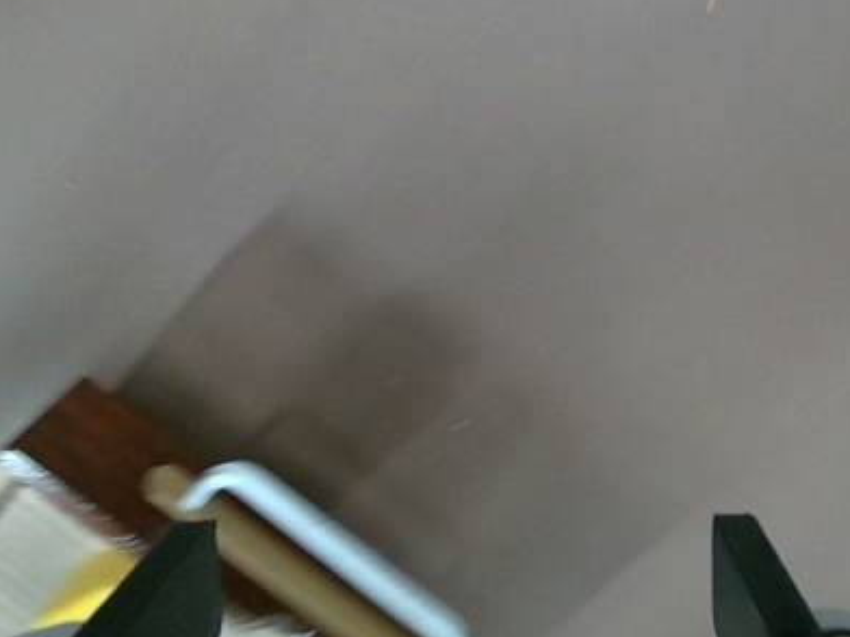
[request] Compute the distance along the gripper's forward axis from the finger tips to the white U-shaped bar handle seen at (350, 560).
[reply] 24.8 centimeters
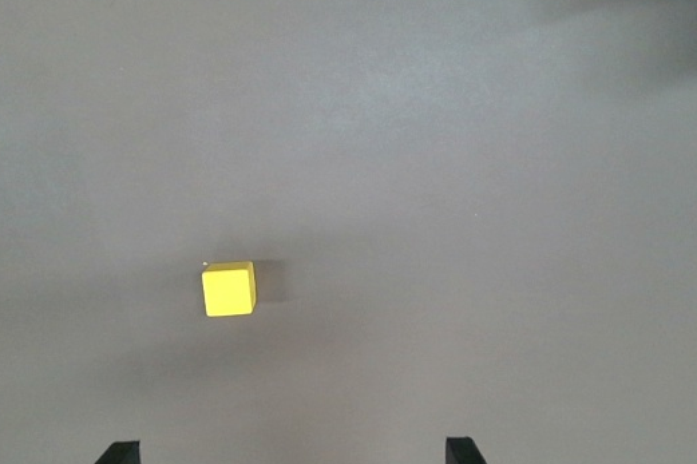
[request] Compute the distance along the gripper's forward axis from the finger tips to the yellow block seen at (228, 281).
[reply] 38.2 centimeters
